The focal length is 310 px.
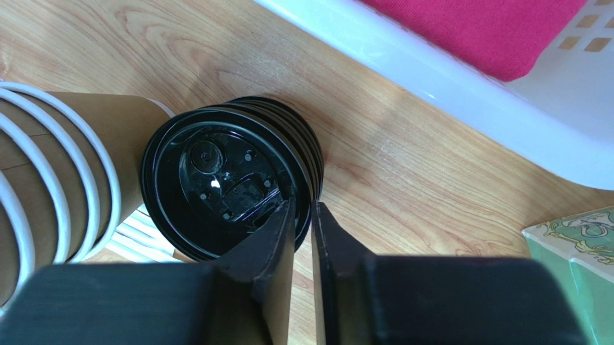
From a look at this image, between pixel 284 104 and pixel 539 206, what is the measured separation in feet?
0.596

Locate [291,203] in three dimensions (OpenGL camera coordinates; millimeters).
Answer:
(-5, -15, -140)

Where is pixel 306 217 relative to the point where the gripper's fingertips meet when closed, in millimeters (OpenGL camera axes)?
(2, -6, -3)

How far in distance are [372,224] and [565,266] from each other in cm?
10.9

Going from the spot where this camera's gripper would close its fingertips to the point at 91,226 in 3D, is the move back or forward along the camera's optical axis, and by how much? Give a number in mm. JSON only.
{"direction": "back", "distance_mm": 19}

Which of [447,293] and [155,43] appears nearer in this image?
[447,293]

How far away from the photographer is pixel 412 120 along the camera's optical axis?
199 mm

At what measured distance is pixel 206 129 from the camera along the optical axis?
151 mm

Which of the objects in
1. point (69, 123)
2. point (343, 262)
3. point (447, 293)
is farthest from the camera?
point (69, 123)

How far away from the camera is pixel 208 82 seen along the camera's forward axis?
0.209m

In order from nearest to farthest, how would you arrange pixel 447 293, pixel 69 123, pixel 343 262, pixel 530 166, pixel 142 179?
1. pixel 447 293
2. pixel 343 262
3. pixel 69 123
4. pixel 142 179
5. pixel 530 166

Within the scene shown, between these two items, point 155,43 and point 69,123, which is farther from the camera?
point 155,43

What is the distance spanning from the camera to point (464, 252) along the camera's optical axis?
0.222m

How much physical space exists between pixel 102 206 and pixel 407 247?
19.3 centimetres

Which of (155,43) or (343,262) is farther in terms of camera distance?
(155,43)

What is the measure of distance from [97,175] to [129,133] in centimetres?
3.7

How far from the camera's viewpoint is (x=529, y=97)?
0.116 metres

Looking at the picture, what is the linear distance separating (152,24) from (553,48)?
230 millimetres

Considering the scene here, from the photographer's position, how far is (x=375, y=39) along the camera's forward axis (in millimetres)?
92

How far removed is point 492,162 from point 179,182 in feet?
0.634

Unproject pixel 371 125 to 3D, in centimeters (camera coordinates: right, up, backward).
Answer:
(4.5, 3.0, -20.3)

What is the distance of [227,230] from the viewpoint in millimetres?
176

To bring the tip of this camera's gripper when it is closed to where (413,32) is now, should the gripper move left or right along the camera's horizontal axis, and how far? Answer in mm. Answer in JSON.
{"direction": "right", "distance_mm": 40}

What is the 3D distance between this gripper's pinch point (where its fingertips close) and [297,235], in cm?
1.5

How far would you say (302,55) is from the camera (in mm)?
196

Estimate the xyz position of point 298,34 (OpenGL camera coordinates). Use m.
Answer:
(-0.003, 0.086, -0.192)

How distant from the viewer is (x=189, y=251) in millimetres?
168
